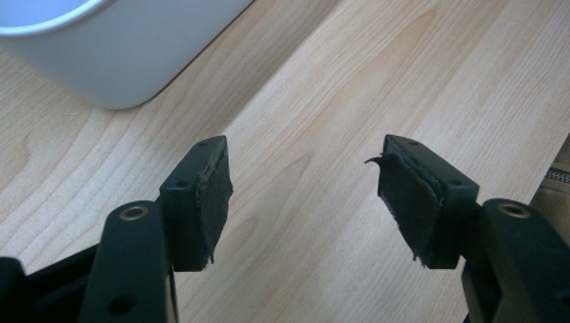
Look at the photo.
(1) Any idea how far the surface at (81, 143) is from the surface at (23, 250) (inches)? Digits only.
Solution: 2.5
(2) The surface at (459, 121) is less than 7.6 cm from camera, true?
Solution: no
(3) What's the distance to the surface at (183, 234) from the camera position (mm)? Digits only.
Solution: 78
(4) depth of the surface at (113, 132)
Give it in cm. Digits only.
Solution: 17.1
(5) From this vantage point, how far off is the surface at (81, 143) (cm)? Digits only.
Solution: 16.8
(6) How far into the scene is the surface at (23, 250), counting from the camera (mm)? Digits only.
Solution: 153
